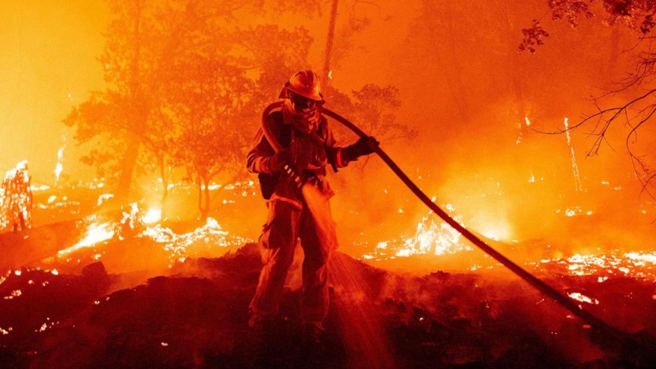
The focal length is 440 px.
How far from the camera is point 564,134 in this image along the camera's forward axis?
23144 millimetres

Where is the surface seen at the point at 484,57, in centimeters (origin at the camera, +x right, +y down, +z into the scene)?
(952, -773, 2681)

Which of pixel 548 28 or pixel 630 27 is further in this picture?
pixel 548 28

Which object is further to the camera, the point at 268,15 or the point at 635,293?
the point at 268,15

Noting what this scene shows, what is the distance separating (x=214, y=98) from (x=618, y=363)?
46.7 ft

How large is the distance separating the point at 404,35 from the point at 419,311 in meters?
29.1

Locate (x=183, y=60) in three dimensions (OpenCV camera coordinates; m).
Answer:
(-5.55, -4.74, 16.93)

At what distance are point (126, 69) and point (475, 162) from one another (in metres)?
17.5

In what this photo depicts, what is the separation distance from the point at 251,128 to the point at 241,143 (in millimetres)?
624

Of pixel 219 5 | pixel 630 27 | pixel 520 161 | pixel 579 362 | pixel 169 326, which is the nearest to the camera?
pixel 579 362

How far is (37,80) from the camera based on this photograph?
34.7m

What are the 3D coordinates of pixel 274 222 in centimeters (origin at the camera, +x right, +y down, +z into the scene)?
(-52, 37, 427)

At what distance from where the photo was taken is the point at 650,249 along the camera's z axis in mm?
12296

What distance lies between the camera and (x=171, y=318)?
15.3 feet

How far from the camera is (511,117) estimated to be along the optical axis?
25.3 m

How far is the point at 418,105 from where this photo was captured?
30030 mm

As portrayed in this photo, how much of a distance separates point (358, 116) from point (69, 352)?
44.2 feet

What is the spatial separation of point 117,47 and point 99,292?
14.4 metres

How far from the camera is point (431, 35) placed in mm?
26309

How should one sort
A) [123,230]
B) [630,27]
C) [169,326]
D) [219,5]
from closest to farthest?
[169,326] → [630,27] → [123,230] → [219,5]

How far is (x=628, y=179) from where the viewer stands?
64.8ft

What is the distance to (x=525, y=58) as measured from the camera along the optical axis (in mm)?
24569

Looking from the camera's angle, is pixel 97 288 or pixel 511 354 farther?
pixel 97 288
